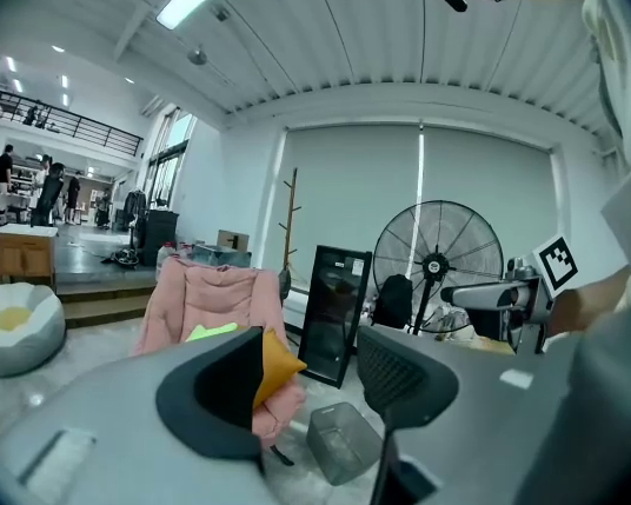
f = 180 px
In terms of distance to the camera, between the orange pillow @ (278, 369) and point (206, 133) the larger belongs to point (206, 133).
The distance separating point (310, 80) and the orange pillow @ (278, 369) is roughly 8.5 feet.
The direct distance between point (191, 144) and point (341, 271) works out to 12.6 feet.
